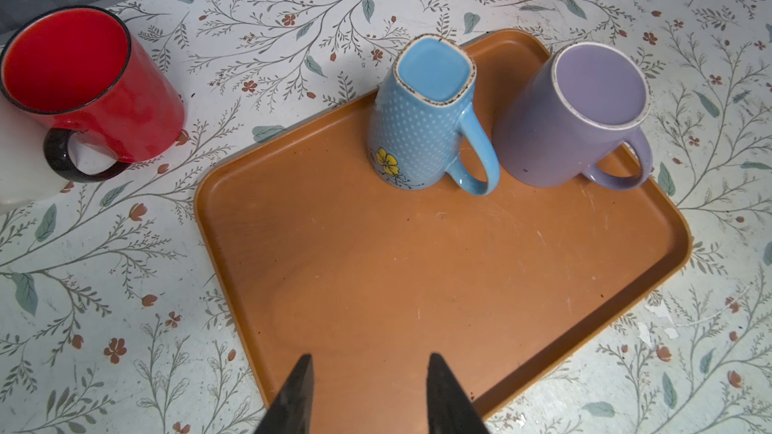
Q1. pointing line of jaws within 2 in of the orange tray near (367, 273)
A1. no

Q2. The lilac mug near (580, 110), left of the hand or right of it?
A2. right

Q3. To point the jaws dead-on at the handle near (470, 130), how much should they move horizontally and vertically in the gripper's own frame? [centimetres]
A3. 7.2 cm right, 3.2 cm up

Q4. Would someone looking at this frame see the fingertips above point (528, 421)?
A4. yes

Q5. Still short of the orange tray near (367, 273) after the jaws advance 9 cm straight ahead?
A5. yes

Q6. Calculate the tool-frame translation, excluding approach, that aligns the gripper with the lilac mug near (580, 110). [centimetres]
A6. 15.1 cm right, 4.2 cm up

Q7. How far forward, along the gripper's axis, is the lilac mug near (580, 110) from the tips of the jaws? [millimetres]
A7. roughly 155 mm

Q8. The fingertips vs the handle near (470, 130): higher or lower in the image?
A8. lower

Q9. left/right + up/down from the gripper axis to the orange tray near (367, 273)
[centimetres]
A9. 0.1 cm right, 8.4 cm down

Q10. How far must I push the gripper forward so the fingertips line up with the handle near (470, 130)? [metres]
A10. roughly 0.146 m

